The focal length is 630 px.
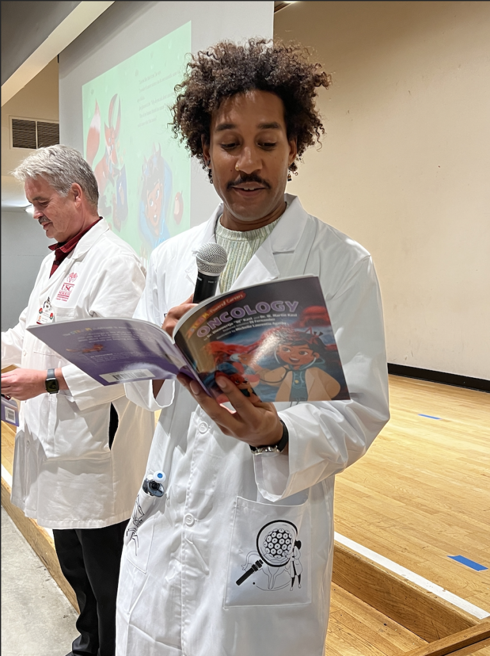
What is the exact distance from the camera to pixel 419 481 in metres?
3.01

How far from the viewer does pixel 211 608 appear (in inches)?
42.9

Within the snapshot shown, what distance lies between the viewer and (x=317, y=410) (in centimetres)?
101

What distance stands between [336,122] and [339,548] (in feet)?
19.2

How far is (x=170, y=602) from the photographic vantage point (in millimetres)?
1145

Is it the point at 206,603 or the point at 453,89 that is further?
the point at 453,89

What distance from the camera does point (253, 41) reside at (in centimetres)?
132

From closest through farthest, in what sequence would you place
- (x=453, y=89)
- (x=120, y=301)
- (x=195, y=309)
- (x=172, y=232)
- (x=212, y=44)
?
(x=195, y=309), (x=120, y=301), (x=212, y=44), (x=172, y=232), (x=453, y=89)

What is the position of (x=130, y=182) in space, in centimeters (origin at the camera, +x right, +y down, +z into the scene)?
(-65, -82, 358)

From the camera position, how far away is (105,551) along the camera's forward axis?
196cm

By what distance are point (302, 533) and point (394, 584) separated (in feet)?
3.70

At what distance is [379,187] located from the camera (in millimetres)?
6723

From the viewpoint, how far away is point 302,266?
1153 millimetres

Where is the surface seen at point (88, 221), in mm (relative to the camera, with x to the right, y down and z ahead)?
(-514, -348, 2082)

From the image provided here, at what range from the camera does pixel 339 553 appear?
226 centimetres

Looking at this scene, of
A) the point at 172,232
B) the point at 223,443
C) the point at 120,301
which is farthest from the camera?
the point at 172,232

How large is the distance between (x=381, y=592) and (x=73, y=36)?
13.0 ft

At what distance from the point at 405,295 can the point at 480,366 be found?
3.89 ft

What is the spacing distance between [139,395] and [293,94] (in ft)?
2.19

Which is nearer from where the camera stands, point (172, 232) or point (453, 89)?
point (172, 232)

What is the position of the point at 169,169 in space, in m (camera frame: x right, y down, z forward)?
(-0.37, -0.77, 3.09)

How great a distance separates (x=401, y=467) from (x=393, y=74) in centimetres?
466

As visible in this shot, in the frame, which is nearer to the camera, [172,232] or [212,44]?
[212,44]
